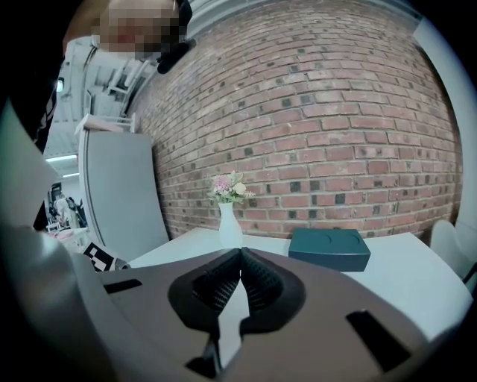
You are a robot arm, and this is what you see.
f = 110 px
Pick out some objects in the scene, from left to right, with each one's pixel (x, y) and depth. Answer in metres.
flower bouquet: [225, 189]; 0.402 m
white vase: [230, 233]; 0.463 m

